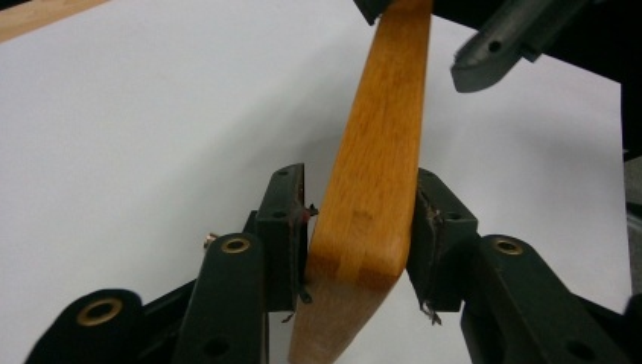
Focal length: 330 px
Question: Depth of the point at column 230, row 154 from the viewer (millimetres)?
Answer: It's 232 mm away.

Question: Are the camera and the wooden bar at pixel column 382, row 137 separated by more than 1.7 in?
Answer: yes

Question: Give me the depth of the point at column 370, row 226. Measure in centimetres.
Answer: Somewhere near 7.6 cm.

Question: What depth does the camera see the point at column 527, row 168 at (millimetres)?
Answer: It's roughly 260 mm from the lens.

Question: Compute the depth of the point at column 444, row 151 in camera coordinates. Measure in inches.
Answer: The point at column 444, row 151 sits about 10.3 in away.

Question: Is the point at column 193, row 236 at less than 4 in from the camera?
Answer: no

